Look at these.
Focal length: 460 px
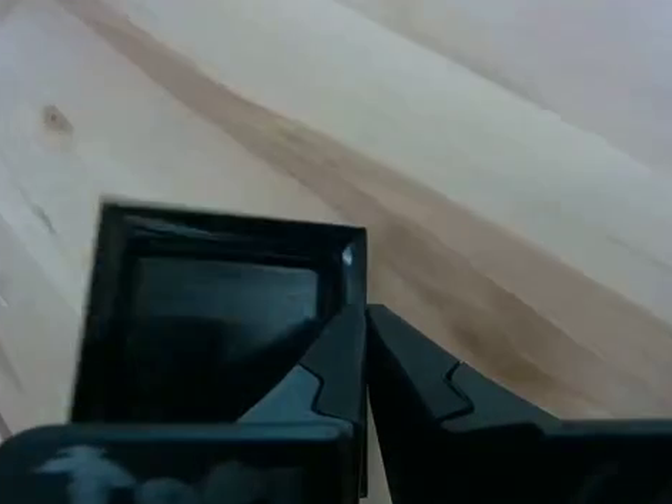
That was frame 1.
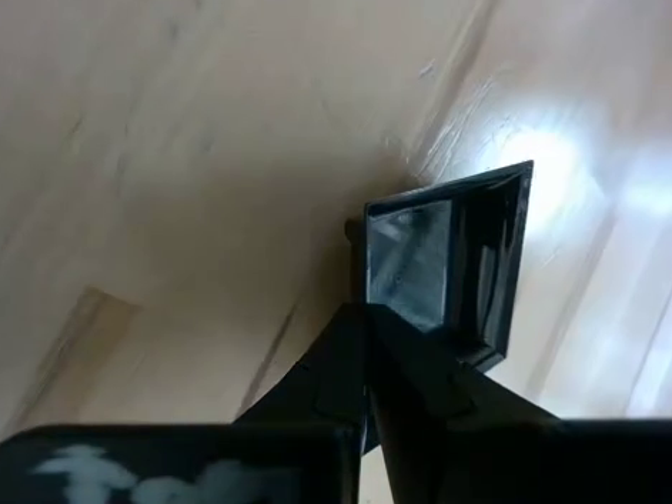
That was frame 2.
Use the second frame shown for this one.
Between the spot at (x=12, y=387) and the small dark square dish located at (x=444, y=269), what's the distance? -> ~0.097 meters
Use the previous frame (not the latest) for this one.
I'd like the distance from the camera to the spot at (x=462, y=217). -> ~0.123 meters
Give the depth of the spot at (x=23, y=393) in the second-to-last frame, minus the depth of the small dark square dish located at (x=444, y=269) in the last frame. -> 0.027 meters
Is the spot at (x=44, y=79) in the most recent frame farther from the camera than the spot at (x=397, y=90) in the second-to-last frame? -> nope
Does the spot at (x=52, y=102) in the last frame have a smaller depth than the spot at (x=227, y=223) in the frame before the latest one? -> yep
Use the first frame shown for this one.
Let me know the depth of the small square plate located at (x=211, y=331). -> ~0.113 meters
